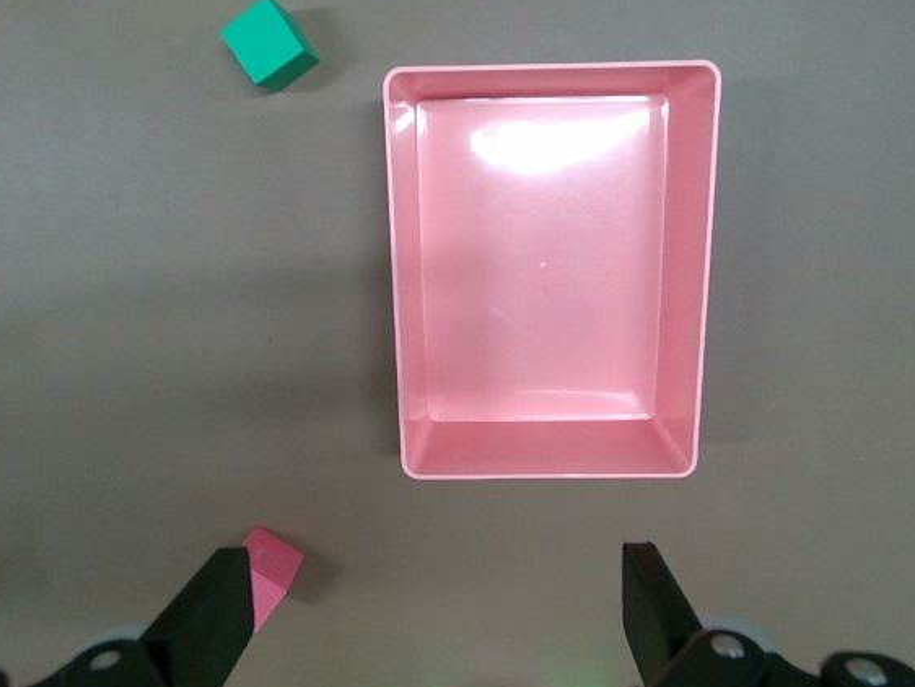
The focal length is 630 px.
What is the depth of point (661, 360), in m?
0.583
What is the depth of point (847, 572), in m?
0.641
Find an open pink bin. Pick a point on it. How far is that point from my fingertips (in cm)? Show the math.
Where the fingertips would meet: at (437, 552), depth ≈ 16.4 cm
Open pink bin: at (700, 272), depth ≈ 48.1 cm
Ahead = object depth - fingertip depth = 48.1 - 16.4 = 31.7 cm
Right of the fingertips ≈ 18.0 cm
Down from the fingertips ≈ -9.9 cm
Total distance = sqrt(ahead^2 + right^2 + down^2) = sqrt(31.7^2 + 18.0^2 + (-9.9)^2) = 37.8 cm
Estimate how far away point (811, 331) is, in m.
0.583
